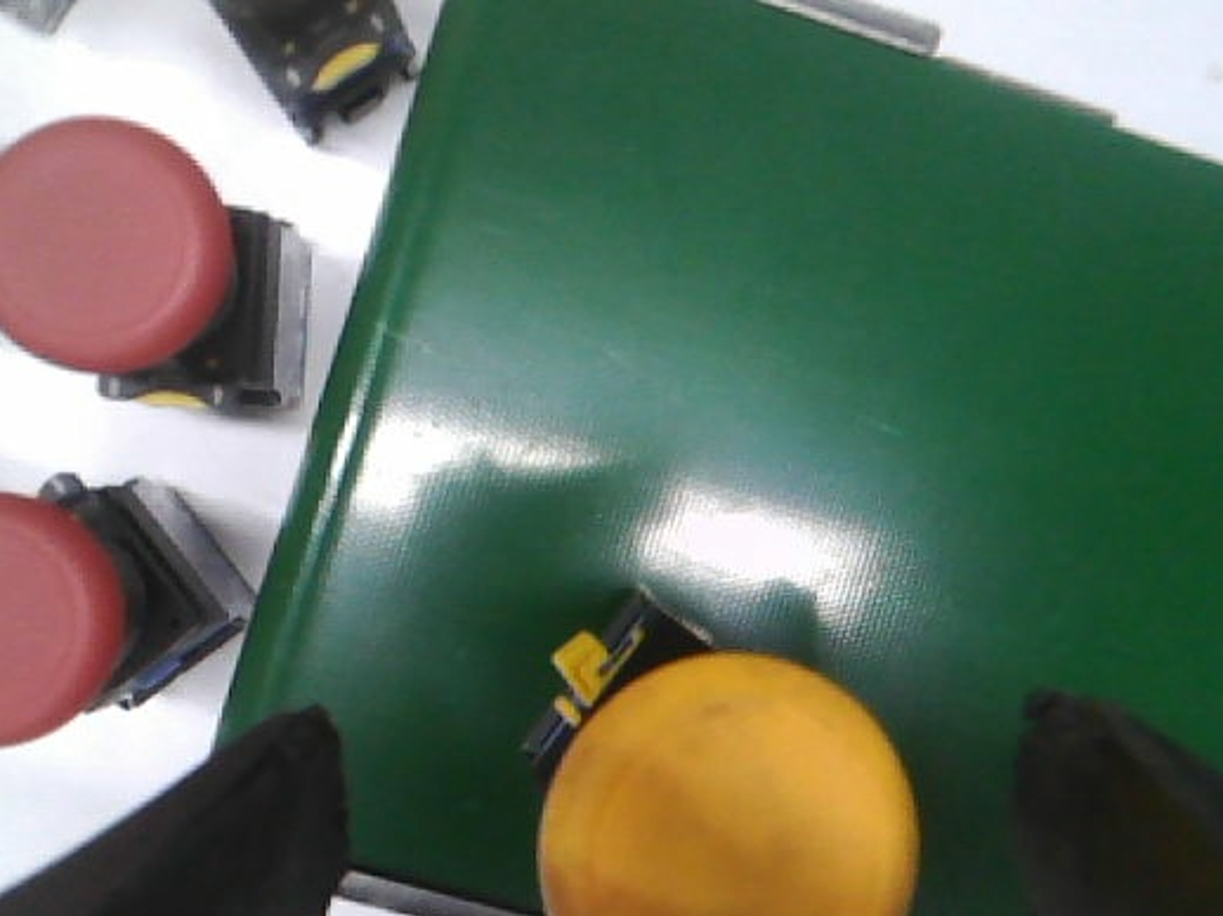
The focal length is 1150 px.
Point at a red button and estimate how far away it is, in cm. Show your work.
Position in the image: (97, 234)
Endpoints: (40, 130), (156, 362)
Size in pixels = sqrt((156 - 40)**2 + (362 - 130)**2) = 259 px
Real size ~ 3.8 cm
Distance from the camera = focal length * real size / size in pixels = 1150 * 3.8 / 259 = 16.9 cm
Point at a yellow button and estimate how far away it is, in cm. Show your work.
Position in the image: (728, 855)
Endpoints: (539, 848), (917, 848)
Size in pixels = 917 - 539 = 378 px
Real size ~ 4.3 cm
Distance from the camera = focal length * real size / size in pixels = 1150 * 4.3 / 378 = 13.1 cm
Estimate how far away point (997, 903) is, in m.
0.192
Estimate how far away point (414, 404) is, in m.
0.186
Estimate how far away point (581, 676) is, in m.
0.177
